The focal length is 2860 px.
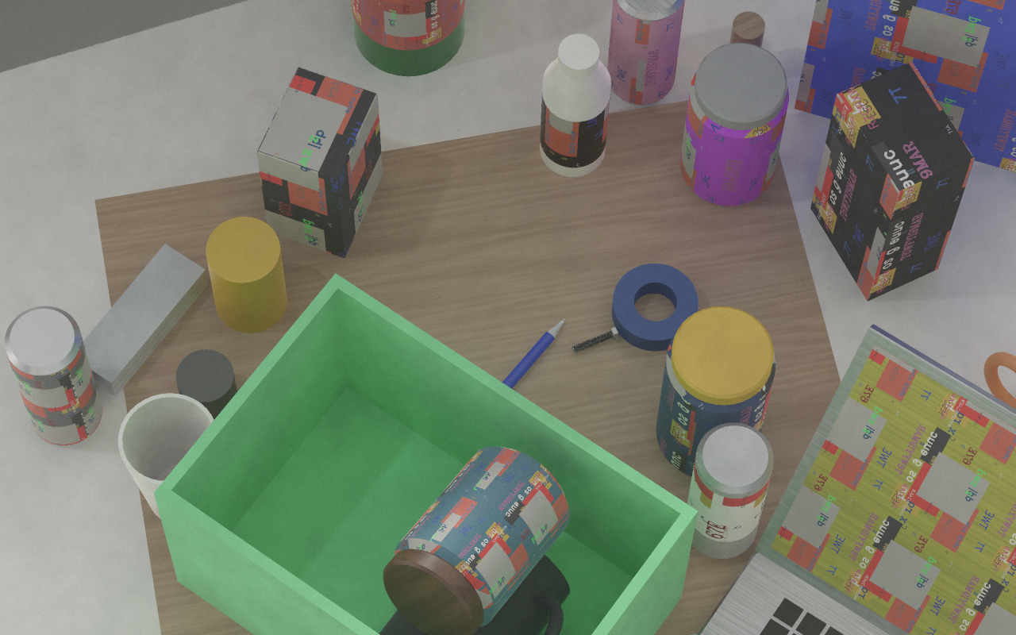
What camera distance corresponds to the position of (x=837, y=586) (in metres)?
2.02

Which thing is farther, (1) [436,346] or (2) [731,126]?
(2) [731,126]

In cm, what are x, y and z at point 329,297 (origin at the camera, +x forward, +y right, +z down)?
(195.4, -12.2, -1.4)

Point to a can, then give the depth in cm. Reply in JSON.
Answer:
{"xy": [729, 489], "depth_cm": 193.7}

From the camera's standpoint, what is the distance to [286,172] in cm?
206.3

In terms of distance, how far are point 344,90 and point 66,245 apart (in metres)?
0.26

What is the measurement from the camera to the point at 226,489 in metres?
2.00

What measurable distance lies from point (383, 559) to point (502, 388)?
0.20m

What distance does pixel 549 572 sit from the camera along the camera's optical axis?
77.42 inches

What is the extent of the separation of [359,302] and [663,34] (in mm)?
340

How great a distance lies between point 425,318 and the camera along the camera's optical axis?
2.14m

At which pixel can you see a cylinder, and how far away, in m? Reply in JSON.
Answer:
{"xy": [247, 274], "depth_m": 2.055}

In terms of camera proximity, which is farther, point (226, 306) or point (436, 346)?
point (226, 306)

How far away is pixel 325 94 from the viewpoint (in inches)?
81.58

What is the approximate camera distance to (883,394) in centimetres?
195.0

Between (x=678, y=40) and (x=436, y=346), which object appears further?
(x=678, y=40)

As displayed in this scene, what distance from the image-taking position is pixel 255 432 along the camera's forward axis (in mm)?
1980

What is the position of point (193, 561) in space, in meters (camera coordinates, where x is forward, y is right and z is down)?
(1.971, -0.217, 0.168)

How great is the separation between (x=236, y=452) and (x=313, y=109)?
26.6 cm
